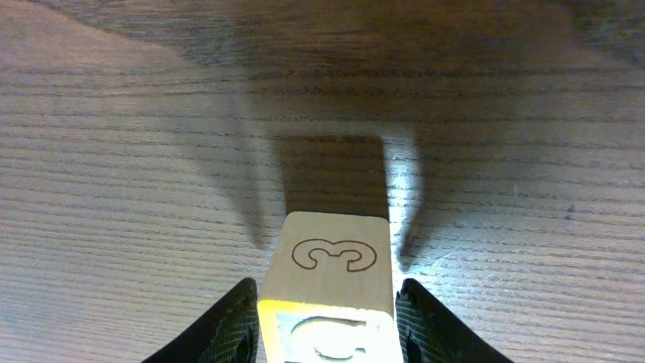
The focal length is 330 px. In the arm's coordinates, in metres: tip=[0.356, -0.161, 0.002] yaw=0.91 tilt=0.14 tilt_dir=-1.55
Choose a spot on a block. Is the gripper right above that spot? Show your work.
Block: at (326, 301)
Going straight down, the gripper lands at: (321, 297)
Error right in the image ≈ 0.003 m
Error up in the image ≈ 0.021 m
Image right, in the arm's axes = (cos(yaw), sin(yaw)) = (cos(0.91), sin(0.91)) = (0.614, 0.790)
Image up, in the arm's axes = (-sin(yaw), cos(yaw)) = (-0.790, 0.614)
Move = error right × image right + error up × image up = 0.003 × (0.614, 0.790) + 0.021 × (-0.790, 0.614) = (-0.015, 0.015) m
Goal = tip + move = (0.356, -0.161) + (-0.015, 0.015) = (0.341, -0.146) m
Length of the move = √((-0.015)² + 0.015²) = 0.021 m
Lined up (within 0.02 m)? 0.021 ≥ 0.02, so no
